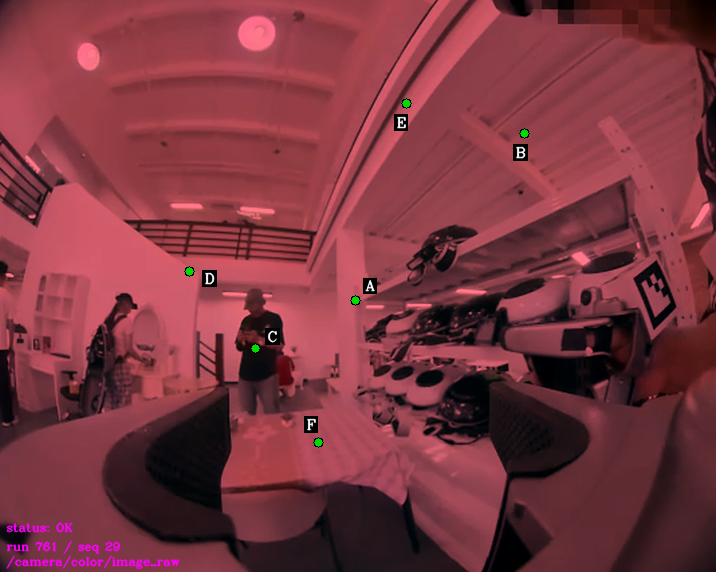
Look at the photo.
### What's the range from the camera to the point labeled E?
0.99 metres

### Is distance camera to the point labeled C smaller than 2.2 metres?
yep

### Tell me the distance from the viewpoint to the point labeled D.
2.29 metres

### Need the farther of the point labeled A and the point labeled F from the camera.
the point labeled A

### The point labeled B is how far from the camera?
1.08 metres

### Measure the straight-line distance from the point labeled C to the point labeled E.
2.22 metres

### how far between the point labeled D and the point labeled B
3.87 metres

